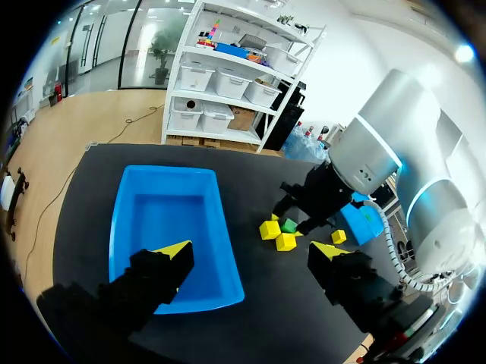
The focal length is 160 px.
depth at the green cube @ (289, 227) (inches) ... 13.3
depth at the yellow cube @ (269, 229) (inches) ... 12.3
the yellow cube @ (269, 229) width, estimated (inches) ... 1.6
